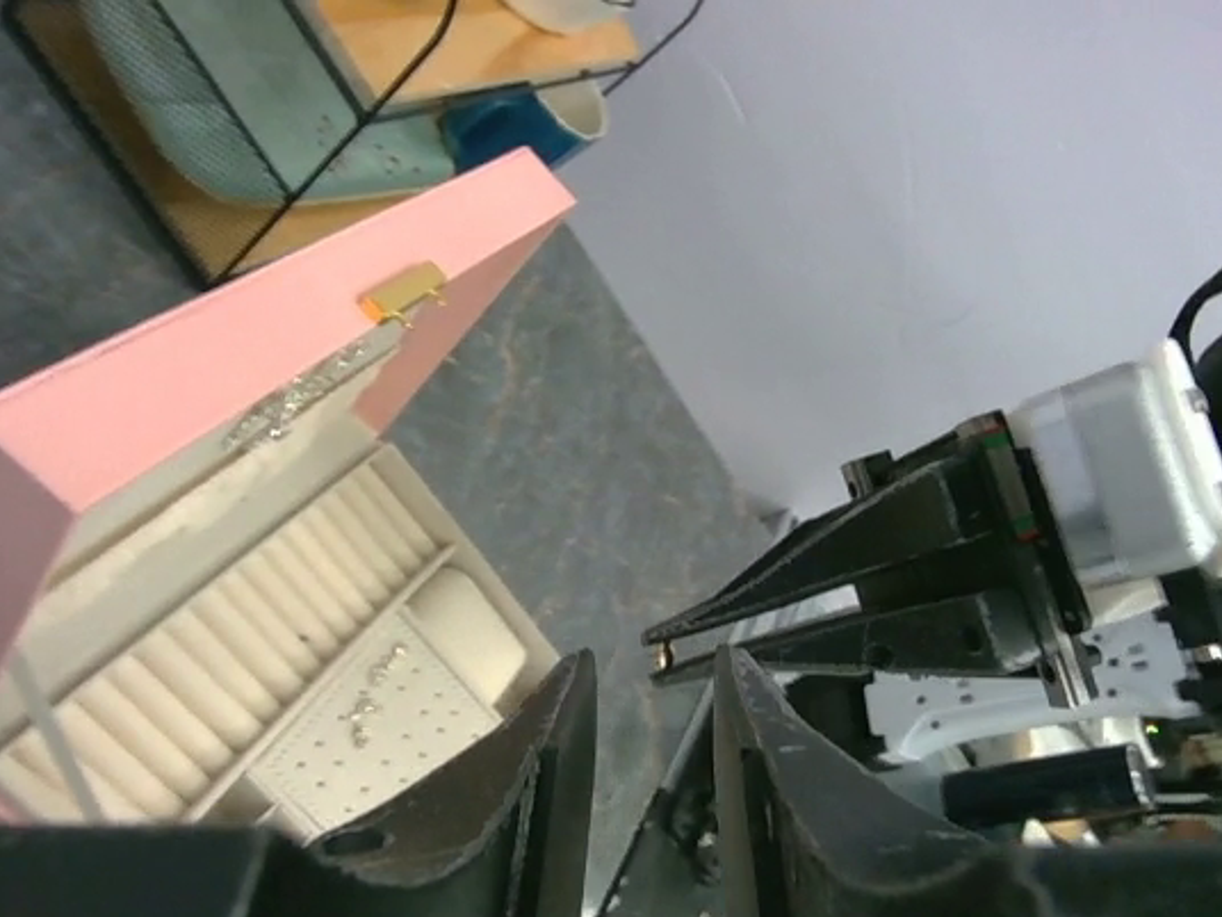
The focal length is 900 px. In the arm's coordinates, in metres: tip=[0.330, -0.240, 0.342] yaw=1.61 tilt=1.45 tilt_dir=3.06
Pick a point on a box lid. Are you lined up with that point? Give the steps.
Box lid: pixel (62, 457)
Going straight down, the gripper lands at: (29, 886)
Error right in the image ≈ -0.076 m, ignoring height (the point only appears right of the landing spot because of the viewpoint)
Error up in the image ≈ 0.044 m
Image right, in the arm's axes = (cos(yaw), sin(yaw)) = (cos(1.61), sin(1.61)) = (-0.039, 0.999)
Image up, in the arm's axes = (-sin(yaw), cos(yaw)) = (-0.999, -0.039)
Move = error right · image right + error up · image up = -0.076 · (-0.039, 0.999) + 0.044 · (-0.999, -0.039) = (-0.041, -0.078) m
Target = tip + move = (0.330, -0.240) + (-0.041, -0.078) = (0.289, -0.318) m
Distance to move = √((-0.041)² + (-0.078)²) = 0.088 m
Lined up (within 0.02 m)? 0.088 ≥ 0.02, so no
